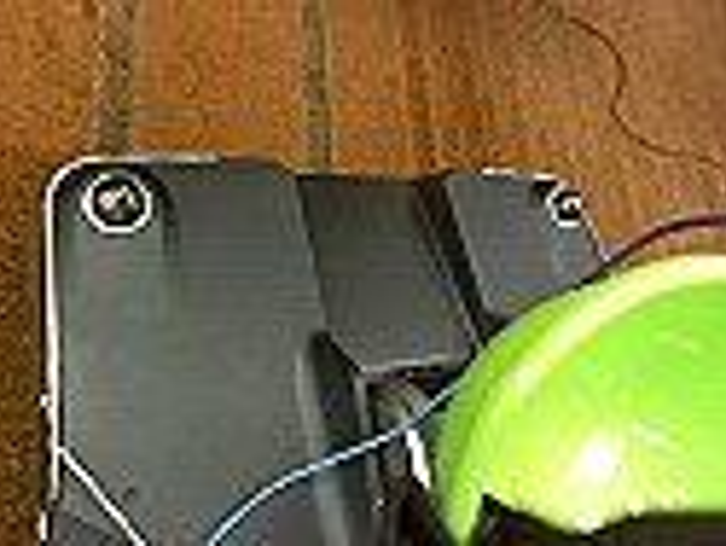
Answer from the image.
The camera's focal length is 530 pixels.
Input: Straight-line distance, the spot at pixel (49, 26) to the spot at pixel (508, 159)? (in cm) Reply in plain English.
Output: That's roughly 85.7 cm.
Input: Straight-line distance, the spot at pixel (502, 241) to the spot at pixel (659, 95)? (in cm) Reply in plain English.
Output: That's roughly 109.7 cm.
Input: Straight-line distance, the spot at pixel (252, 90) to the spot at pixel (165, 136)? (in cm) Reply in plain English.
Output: That's roughly 17.7 cm.
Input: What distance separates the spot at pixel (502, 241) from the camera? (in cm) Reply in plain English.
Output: It's about 64.4 cm away.
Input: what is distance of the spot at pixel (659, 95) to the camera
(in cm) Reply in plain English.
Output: I'd say 143.8 cm.
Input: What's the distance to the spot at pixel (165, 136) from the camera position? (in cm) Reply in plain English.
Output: 78.4 cm or so.
